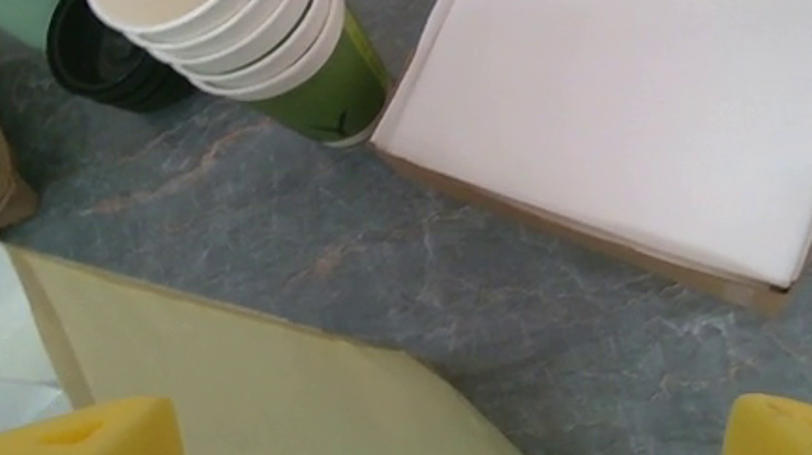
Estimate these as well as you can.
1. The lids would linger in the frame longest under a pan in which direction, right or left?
left
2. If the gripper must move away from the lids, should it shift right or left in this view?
right
